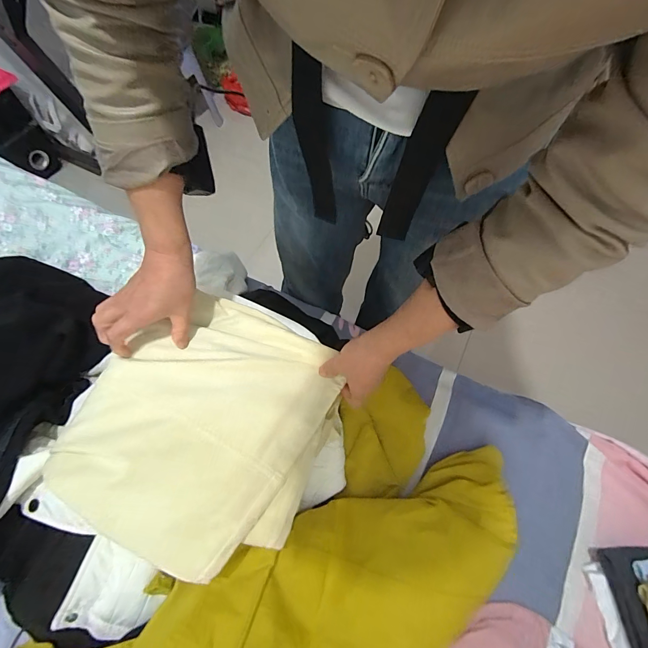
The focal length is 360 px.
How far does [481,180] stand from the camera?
35.0 cm

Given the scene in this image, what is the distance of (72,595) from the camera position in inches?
14.99

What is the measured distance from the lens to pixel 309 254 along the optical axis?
606 millimetres

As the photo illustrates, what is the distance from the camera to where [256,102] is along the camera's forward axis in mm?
343

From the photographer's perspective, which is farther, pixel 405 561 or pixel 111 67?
pixel 405 561

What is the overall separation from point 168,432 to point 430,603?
0.35 m

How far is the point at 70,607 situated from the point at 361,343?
1.372ft

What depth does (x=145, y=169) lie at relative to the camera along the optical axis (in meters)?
0.33

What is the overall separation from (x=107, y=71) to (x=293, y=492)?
1.390 feet

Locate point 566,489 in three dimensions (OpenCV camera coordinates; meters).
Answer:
(0.367, 0.250, 0.541)

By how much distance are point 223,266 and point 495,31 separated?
0.54 m

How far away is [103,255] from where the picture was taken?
0.66 metres

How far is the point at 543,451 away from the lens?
56.1 cm

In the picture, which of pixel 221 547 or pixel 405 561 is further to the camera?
pixel 405 561

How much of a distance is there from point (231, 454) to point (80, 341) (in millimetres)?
322

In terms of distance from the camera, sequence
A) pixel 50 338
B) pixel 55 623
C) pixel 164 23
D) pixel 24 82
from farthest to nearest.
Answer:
pixel 24 82
pixel 50 338
pixel 55 623
pixel 164 23

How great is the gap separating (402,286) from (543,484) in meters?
0.37

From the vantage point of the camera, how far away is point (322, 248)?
1.918ft

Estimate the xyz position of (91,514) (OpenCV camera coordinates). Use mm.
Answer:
(-210, 171, 322)

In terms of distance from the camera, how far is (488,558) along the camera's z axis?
0.45 meters

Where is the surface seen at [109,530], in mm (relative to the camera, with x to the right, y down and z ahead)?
(-191, 184, 319)

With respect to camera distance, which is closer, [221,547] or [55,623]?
[221,547]

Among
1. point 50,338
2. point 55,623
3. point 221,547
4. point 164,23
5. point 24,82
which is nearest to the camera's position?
point 164,23
